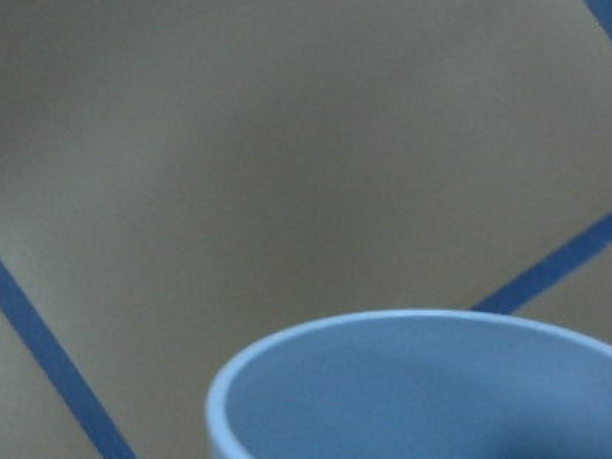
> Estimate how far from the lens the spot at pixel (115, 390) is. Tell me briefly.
10.2 inches from the camera.
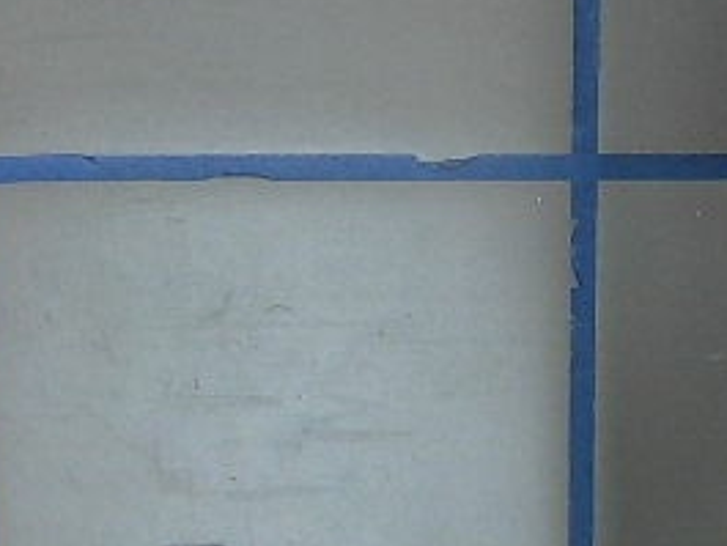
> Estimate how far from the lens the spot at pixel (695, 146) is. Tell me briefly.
18.6 inches from the camera.
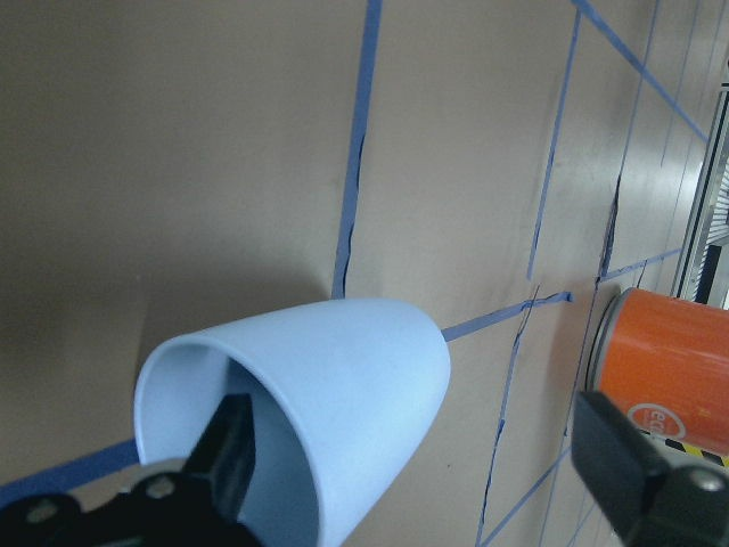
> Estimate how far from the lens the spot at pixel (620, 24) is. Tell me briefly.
18.9 inches from the camera.
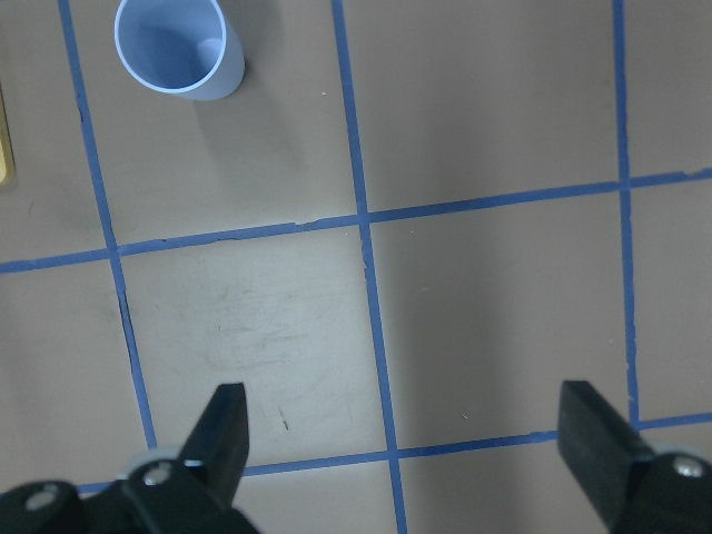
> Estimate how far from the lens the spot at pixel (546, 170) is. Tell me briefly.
18.6 inches from the camera.
